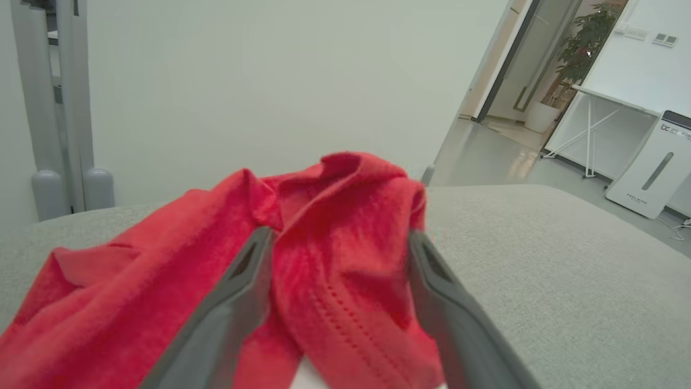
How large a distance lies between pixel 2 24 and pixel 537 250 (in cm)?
73.0

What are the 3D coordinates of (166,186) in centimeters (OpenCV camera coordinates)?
(-33.8, -1.5, 58.9)

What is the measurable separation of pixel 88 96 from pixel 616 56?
364.8cm

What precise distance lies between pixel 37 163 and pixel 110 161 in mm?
97

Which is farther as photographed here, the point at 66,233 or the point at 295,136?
the point at 295,136

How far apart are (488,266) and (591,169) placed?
3408 millimetres

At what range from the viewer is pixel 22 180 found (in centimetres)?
44.6

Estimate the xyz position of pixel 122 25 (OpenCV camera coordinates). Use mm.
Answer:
(-314, -239, 439)

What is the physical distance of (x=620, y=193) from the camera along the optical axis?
8.509ft

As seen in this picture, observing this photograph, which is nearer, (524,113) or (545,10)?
(545,10)

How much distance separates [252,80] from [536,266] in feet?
1.75

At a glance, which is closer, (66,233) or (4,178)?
(66,233)

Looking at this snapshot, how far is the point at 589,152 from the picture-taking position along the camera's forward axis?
3031mm

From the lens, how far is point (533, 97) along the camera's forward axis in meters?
4.22

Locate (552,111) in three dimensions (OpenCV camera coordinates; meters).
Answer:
(2.449, -0.982, 3.957)

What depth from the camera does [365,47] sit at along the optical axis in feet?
2.31

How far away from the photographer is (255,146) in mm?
664

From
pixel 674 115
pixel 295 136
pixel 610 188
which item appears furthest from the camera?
pixel 610 188

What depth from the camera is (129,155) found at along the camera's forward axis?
52.7 cm

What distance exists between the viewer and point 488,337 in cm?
6.9

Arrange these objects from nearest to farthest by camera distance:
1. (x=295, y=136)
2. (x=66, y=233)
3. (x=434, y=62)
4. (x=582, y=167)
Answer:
(x=66, y=233)
(x=295, y=136)
(x=434, y=62)
(x=582, y=167)

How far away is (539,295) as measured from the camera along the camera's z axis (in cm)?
32.9

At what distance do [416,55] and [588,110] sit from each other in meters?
3.05
